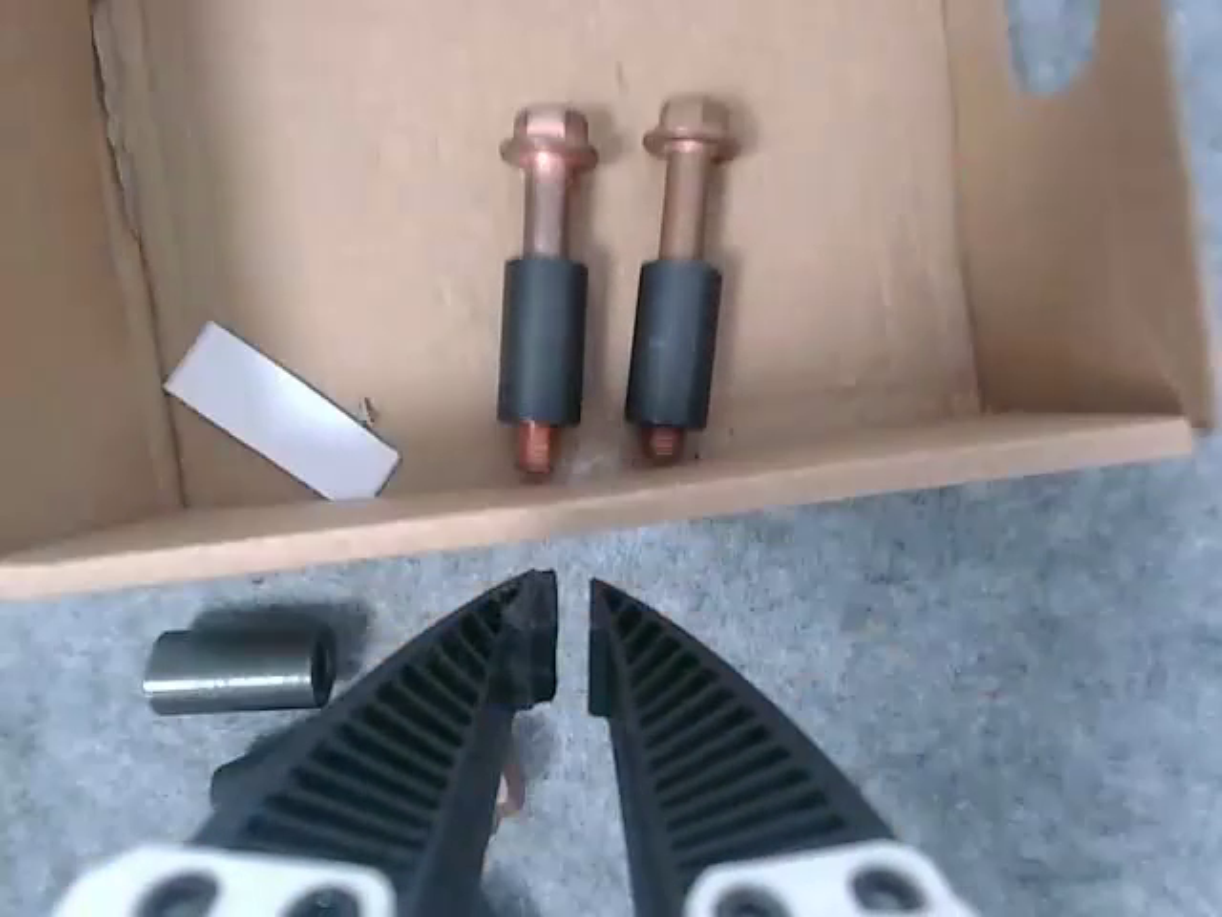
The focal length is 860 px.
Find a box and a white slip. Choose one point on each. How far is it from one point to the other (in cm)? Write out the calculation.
Box: pixel (571, 512), depth ≈ 12.9 cm
White slip: pixel (281, 411), depth ≈ 19.0 cm
Difference in the image plane ≈ 7.0 cm
Depth difference = 19.0 - 12.9 = 6.1 cm
Distance = √(difference in the image plane² + depth difference²) = √(7.0² + 6.1²) = 9.3 cm
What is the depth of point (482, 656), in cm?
11.3
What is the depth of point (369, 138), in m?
0.191
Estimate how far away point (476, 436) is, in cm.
19.4
